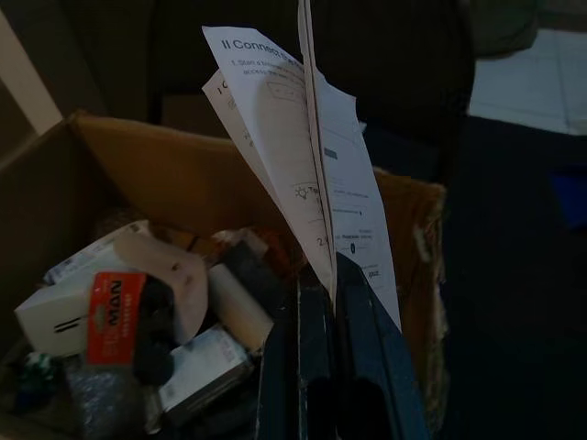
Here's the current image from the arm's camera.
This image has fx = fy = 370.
measured distance the point at 359,247 to the point at 363,303 (inches): 2.4
extra camera distance the folded white printed leaflet at 293,137 compared to the point at 306,255 (inches): 1.0
the point at 348,262 depth from viewpoint (inches): 3.5
the point at 298,288 to the folded white printed leaflet at 293,137 dist (inches): 2.0
distance from camera to the point at 349,238 (inches): 5.1
the point at 271,77 ↔ the point at 348,262 distance (inches): 3.0
the point at 359,247 or the point at 363,303 nearer camera: point at 363,303
the point at 298,288 depth value (inches): 3.3
